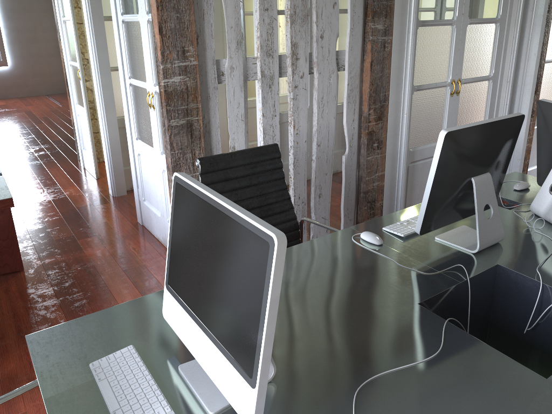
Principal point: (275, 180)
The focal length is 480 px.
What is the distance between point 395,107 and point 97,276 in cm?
222

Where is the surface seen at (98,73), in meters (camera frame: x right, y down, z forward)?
(-1.54, -0.93, 4.15)

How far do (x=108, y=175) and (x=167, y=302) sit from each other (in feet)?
11.3

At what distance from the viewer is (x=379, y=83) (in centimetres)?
290

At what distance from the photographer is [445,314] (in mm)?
1600

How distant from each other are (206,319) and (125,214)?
10.5 feet

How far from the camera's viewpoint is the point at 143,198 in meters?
3.74

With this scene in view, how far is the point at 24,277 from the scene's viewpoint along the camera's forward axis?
313 centimetres

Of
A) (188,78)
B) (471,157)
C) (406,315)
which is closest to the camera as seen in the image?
(406,315)

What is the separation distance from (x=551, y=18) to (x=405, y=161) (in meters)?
1.73

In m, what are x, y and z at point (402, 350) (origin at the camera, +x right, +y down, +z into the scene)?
(0.34, 0.46, 1.29)

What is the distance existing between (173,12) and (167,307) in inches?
53.0

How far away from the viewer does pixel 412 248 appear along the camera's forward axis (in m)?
1.84

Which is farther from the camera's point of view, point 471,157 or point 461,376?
point 471,157

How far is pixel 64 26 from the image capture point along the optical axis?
486cm

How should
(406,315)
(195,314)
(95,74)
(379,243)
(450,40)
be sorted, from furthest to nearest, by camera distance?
1. (95,74)
2. (450,40)
3. (379,243)
4. (406,315)
5. (195,314)

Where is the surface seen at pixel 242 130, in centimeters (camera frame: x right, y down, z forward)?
(-17, -26, 249)

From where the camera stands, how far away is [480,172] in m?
1.78

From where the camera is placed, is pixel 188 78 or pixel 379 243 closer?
pixel 379 243

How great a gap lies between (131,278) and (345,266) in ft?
6.04

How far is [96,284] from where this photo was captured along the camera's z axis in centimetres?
304

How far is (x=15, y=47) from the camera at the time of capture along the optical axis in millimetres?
10192

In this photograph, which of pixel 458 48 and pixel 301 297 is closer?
pixel 301 297
